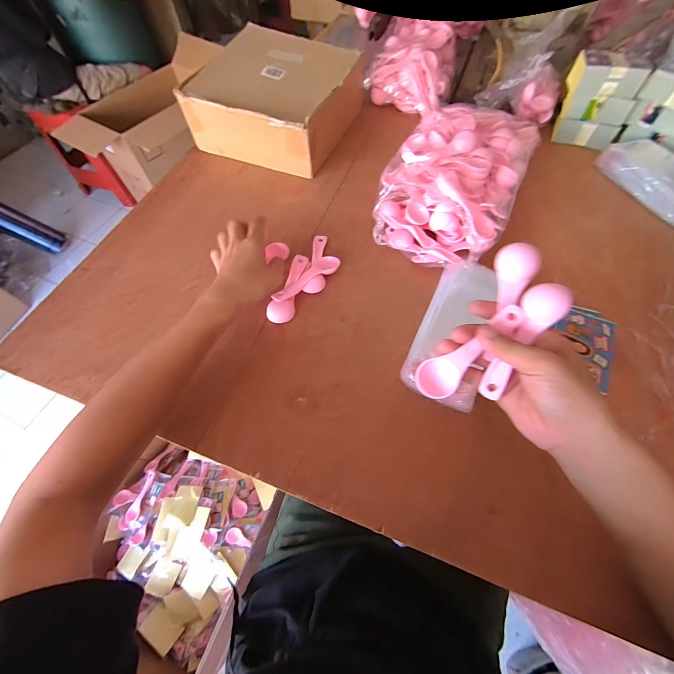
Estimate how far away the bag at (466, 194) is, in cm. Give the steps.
Edges: (480, 108), (420, 265)
True span across the line of sight ≈ 26.7 cm
Span in pixels = √((480 − 420)² + (265 − 108)²) = 168 px
Focal length ≈ 300 px
Distance from the camera = focal length × true span / span in pixels = 300 × 26.7 / 168 = 47.7 cm
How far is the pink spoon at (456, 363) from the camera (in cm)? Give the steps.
Edges: (416, 389), (523, 317)
True span across the line of sight ≈ 11.9 cm
Span in pixels = √((523 − 416)² + (389 − 317)²) = 129 px
Distance from the camera = focal length × true span / span in pixels = 300 × 11.9 / 129 = 27.7 cm
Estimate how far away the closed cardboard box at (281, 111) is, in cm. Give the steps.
Edges: (188, 80), (353, 120)
True span across the line of sight ≈ 33.4 cm
Span in pixels = √((353 − 188)² + (120 − 80)²) = 170 px
Distance from the camera = focal length × true span / span in pixels = 300 × 33.4 / 170 = 58.9 cm
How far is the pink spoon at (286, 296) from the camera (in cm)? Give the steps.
Edges: (297, 255), (277, 324)
True span across the line of sight ≈ 10.3 cm
Span in pixels = √((297 − 277)² + (324 − 255)²) = 72 px
Distance from the camera = focal length × true span / span in pixels = 300 × 10.3 / 72 = 42.9 cm
